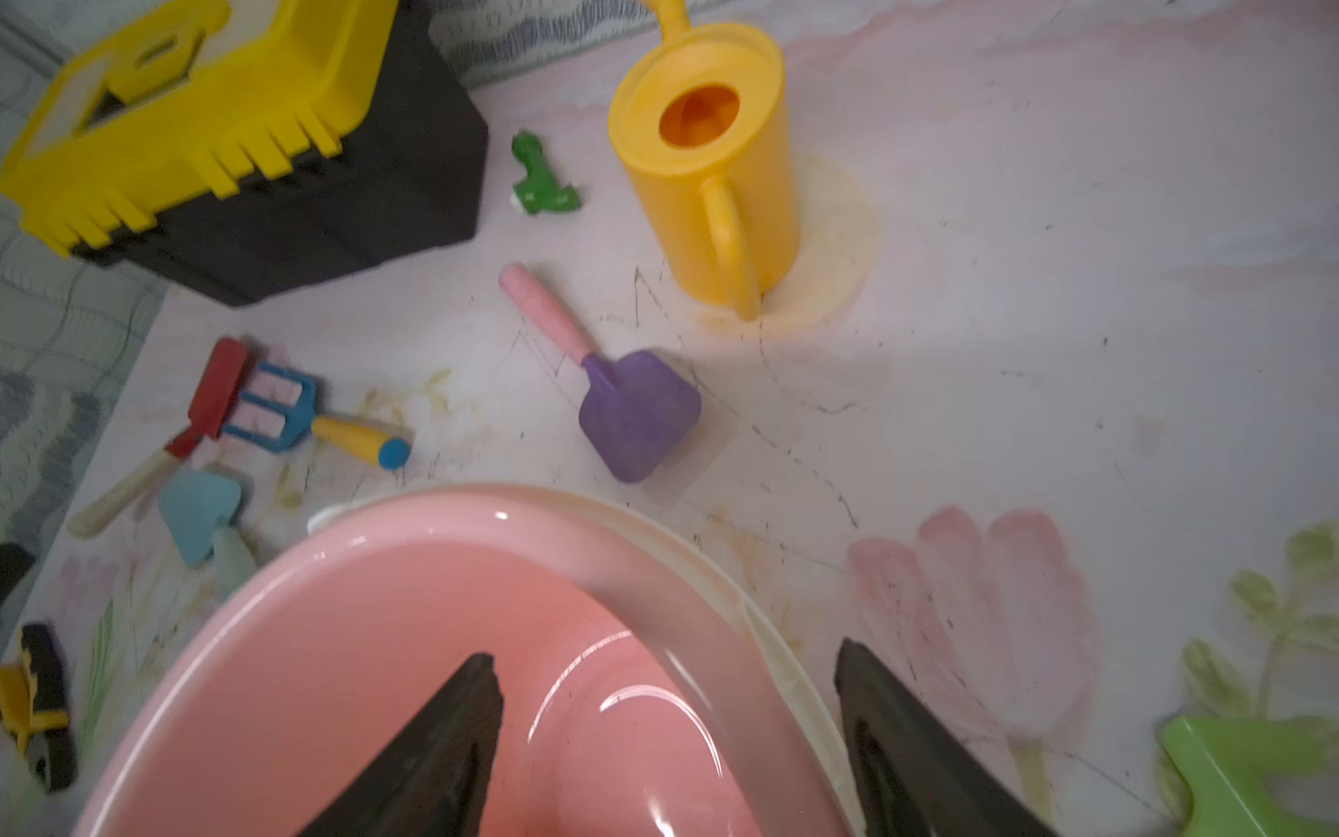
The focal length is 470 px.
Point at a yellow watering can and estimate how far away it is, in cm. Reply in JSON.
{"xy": [699, 134], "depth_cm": 24.5}
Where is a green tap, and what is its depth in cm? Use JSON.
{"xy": [537, 190], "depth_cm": 40.6}
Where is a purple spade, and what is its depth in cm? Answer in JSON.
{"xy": [639, 408], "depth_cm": 31.4}
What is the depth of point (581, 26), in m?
0.501
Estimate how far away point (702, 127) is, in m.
0.246
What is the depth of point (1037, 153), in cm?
29.9
